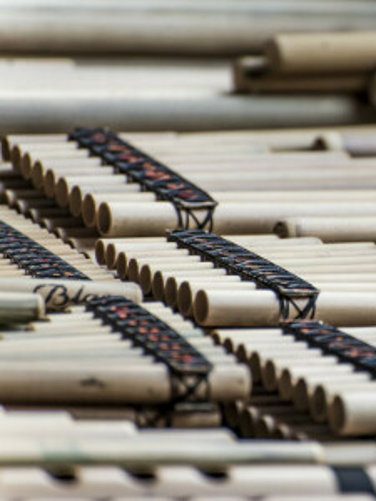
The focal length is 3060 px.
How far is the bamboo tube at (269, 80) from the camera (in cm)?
868.2
